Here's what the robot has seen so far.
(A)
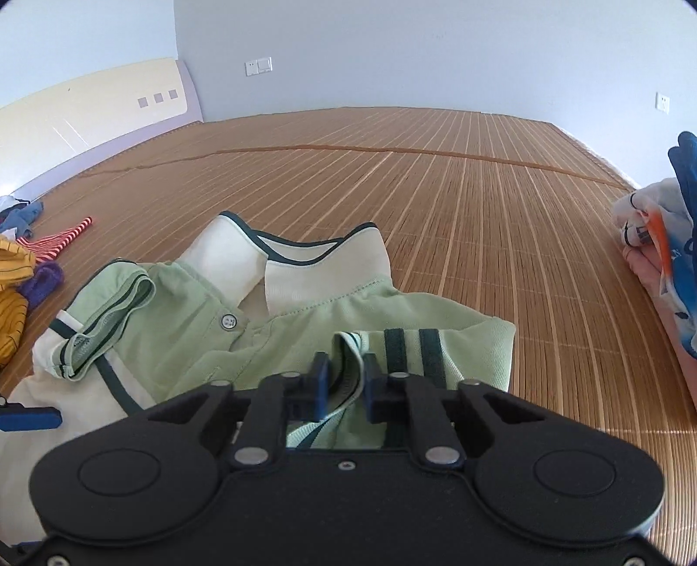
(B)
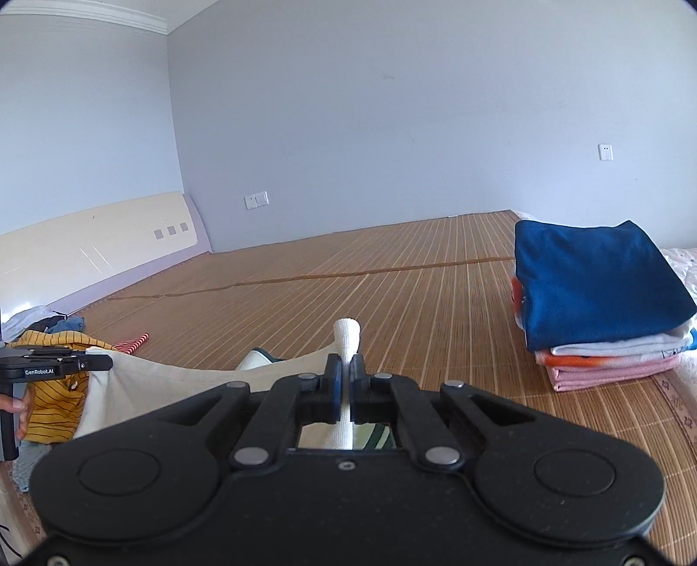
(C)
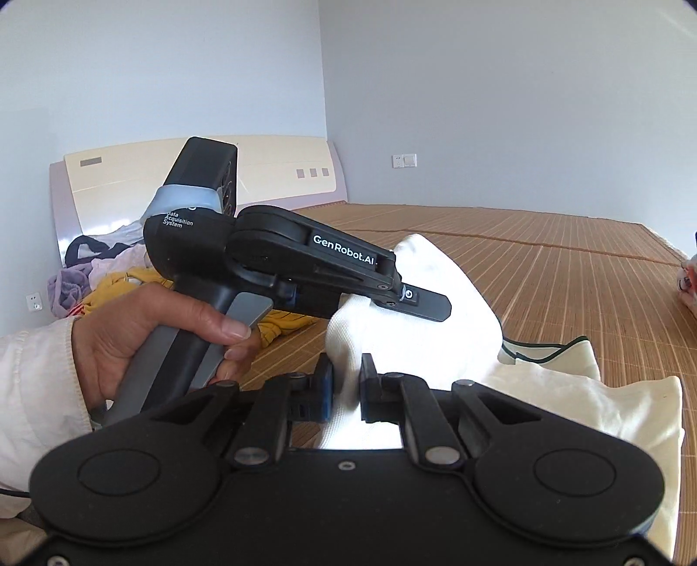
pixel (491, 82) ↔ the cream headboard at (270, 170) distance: 1411 mm
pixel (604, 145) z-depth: 1151 mm
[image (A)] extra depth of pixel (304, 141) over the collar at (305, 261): 443 mm
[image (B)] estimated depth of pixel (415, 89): 1454 mm
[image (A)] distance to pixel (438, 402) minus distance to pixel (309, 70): -1304 mm
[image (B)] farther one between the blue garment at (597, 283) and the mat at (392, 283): The mat
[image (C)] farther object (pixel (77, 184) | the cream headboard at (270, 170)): The cream headboard at (270, 170)
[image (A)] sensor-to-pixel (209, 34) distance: 1380 mm
